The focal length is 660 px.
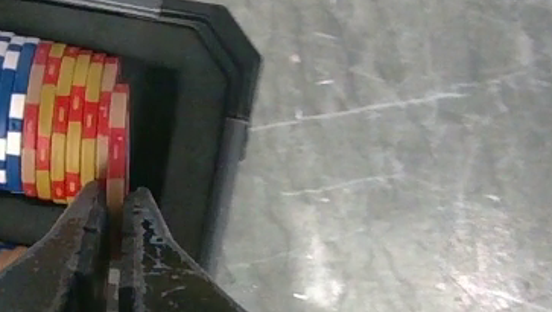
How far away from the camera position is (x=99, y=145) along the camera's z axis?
146 millimetres

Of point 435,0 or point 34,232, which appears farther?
point 435,0

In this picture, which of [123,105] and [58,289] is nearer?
[58,289]

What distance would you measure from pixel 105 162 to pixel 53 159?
12 millimetres

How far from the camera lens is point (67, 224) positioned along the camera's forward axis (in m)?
0.109

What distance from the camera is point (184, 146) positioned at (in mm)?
158

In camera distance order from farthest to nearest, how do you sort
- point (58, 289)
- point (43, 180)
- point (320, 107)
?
point (320, 107) > point (43, 180) > point (58, 289)

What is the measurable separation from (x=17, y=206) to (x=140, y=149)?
0.034 m

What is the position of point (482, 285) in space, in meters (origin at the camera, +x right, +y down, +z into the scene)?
(0.063, 0.040, 0.225)

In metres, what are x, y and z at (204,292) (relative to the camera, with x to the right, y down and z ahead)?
(-0.010, 0.018, 0.087)

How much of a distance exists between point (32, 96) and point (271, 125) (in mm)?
90

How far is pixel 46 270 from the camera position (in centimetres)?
9.0

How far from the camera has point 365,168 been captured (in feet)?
0.718

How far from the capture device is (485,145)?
8.77 inches

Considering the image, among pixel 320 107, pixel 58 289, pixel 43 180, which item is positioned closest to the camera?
pixel 58 289

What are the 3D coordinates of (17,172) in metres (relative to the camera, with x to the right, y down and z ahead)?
(-0.060, 0.004, 0.146)

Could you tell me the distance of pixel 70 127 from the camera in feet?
0.472

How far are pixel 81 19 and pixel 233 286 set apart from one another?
0.337 ft

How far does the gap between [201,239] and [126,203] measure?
0.038 m

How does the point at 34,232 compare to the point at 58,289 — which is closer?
the point at 58,289

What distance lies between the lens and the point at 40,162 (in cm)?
14.4

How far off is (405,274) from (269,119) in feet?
0.214

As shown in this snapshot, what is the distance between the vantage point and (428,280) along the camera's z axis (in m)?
0.223
